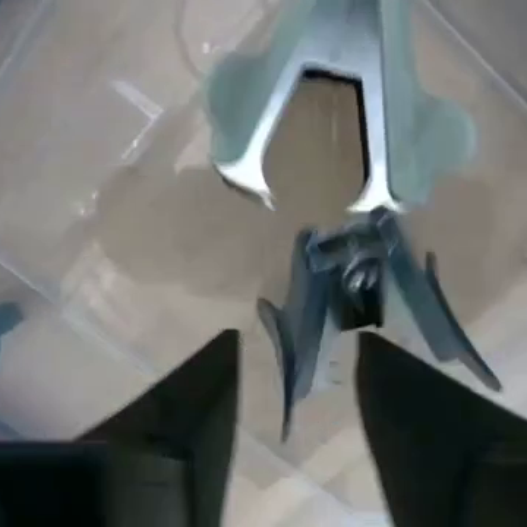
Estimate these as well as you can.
Prompt: Ignoring left-right and up-down, how far ahead of the fingers along the approach axis is the dark grey staple remover at column 354, row 286?
Response: 1.4 centimetres

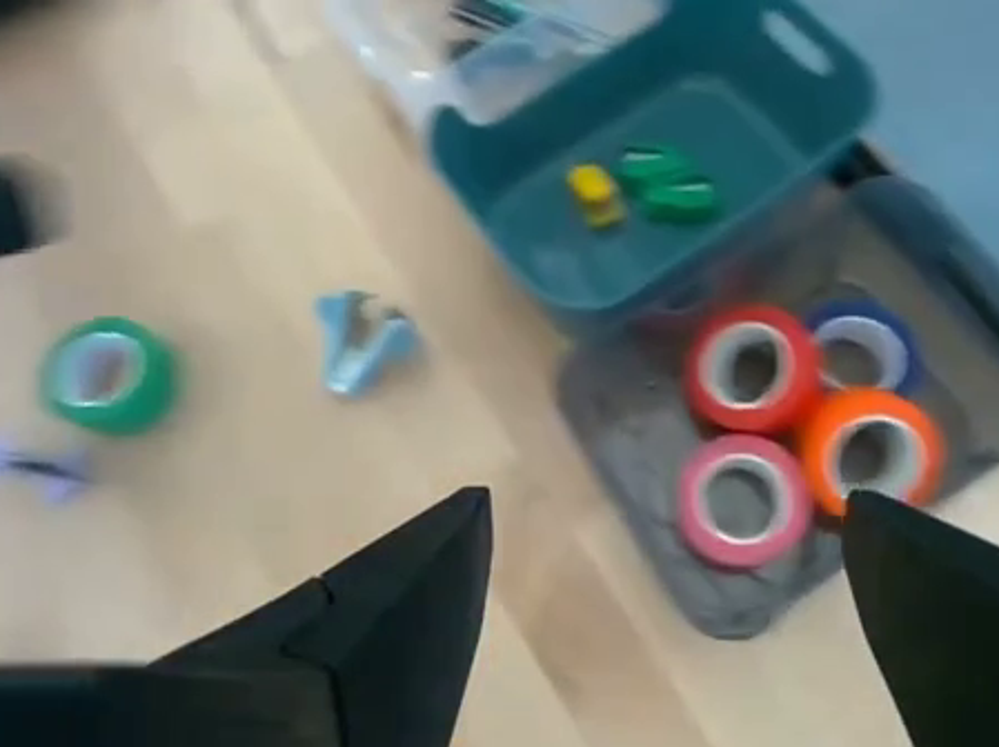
Prompt: Ignoring left-right and up-down, how far ahead of the fingers along the approach axis is the green tape at column 110, row 376?
A. 53.7 centimetres B. 27.6 centimetres C. 104.6 centimetres D. 203.5 centimetres
Response: B

